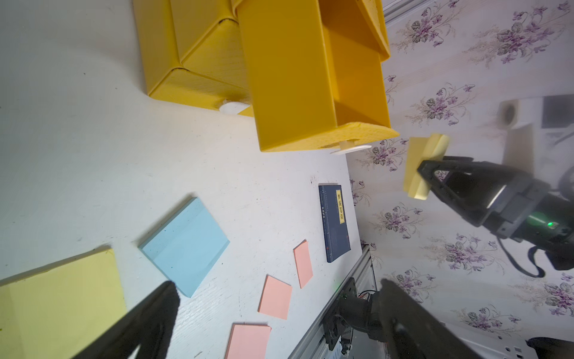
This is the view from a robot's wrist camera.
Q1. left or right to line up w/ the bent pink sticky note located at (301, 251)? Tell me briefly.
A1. Right, that's it.

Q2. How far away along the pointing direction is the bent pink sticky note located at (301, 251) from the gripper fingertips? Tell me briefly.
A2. Still 25.7cm.

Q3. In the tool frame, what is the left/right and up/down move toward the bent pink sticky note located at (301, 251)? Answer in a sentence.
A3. The gripper should go 3.9cm right and 24.0cm down.

